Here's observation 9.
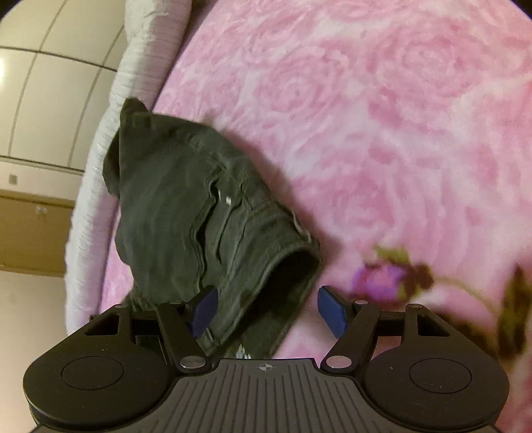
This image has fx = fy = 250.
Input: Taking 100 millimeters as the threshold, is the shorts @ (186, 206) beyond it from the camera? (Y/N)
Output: Y
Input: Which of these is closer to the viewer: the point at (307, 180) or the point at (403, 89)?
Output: The point at (403, 89)
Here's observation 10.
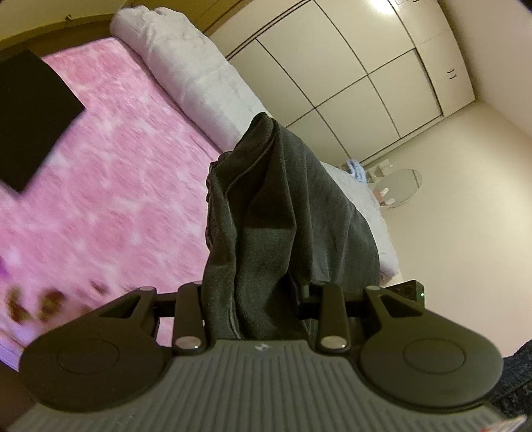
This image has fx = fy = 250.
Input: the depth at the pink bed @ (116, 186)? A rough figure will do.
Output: 447 millimeters
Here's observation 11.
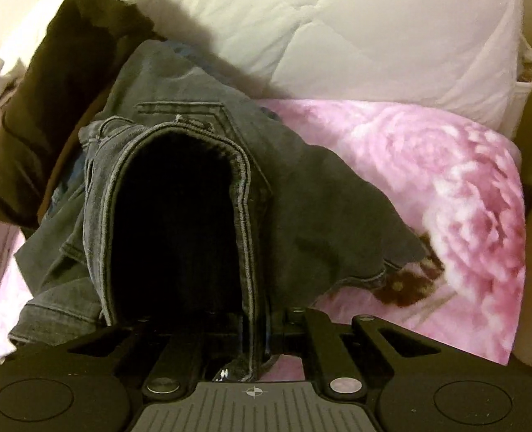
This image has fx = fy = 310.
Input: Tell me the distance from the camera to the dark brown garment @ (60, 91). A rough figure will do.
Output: 278 millimeters
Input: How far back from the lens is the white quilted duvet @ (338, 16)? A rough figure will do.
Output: 267 millimeters
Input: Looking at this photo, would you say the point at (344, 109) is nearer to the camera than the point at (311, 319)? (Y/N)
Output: N
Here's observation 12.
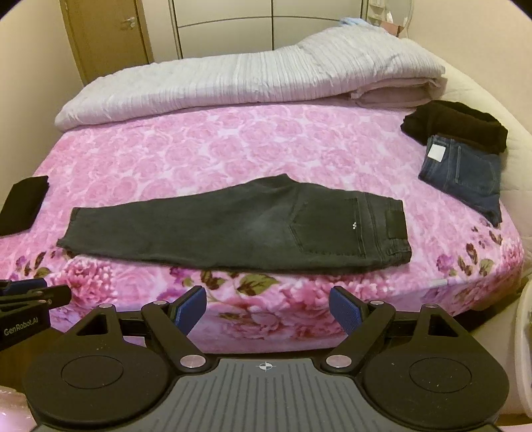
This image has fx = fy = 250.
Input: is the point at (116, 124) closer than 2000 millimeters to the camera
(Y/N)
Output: Y
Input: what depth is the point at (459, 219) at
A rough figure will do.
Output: 576 millimeters
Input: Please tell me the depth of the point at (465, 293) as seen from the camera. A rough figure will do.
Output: 472 millimeters
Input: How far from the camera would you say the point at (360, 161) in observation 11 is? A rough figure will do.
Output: 296 millimeters
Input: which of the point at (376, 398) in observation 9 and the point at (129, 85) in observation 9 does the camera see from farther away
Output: The point at (129, 85) in observation 9
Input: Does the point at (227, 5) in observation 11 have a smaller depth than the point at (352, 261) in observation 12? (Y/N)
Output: Y
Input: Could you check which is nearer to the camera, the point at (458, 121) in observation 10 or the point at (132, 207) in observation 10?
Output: The point at (132, 207) in observation 10
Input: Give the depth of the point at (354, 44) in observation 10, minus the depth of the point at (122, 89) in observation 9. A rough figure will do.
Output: 1221 millimeters
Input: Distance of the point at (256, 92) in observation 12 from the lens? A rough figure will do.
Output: 891 millimeters
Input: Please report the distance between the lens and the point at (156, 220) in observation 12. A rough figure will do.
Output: 579 millimeters
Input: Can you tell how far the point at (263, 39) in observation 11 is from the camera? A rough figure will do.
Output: 300 millimeters
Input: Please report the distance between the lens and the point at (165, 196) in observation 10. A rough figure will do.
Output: 562 millimeters
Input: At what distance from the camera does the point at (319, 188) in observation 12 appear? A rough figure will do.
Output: 590 millimeters
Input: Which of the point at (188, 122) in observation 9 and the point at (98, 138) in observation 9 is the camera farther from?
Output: The point at (98, 138) in observation 9
